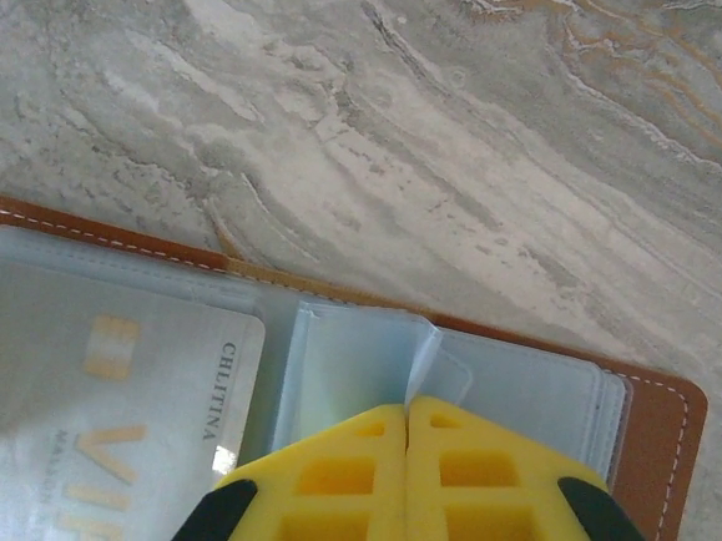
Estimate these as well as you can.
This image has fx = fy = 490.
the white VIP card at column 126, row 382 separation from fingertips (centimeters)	5.3
